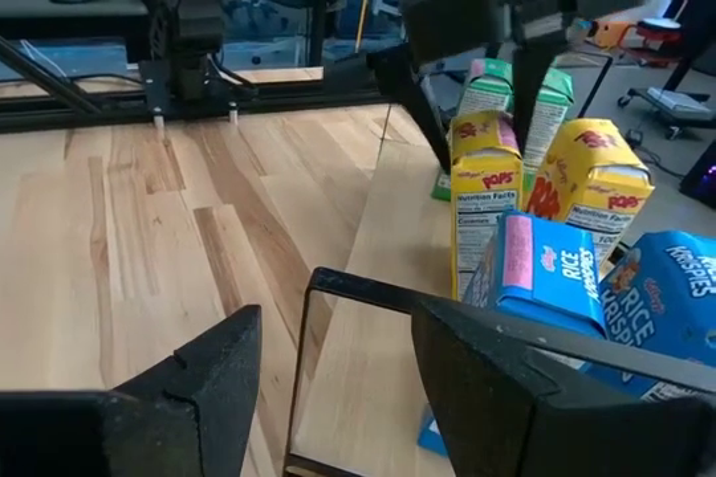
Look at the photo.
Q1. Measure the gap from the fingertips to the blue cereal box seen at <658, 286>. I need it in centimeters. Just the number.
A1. 17.5

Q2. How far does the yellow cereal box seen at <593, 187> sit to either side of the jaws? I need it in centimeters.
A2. 16.5 to the right

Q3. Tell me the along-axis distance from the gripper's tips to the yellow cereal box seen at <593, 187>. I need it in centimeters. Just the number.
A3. 15.5

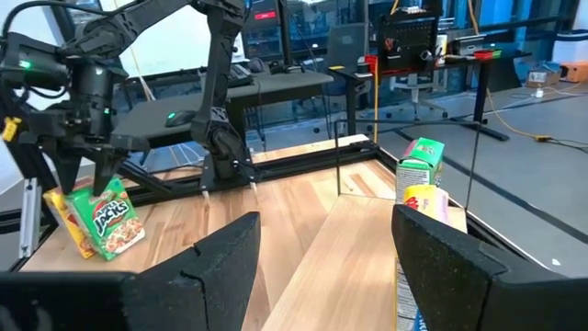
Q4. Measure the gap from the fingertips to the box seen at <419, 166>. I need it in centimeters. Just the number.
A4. 25.8

